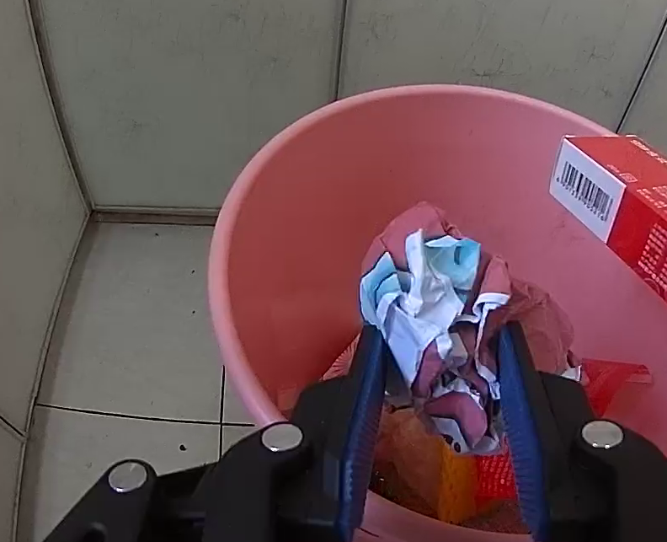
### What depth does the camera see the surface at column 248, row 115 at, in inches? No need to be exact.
25

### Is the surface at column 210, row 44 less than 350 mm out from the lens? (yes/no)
no

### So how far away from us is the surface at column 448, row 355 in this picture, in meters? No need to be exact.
0.11

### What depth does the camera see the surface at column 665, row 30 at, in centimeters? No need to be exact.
50

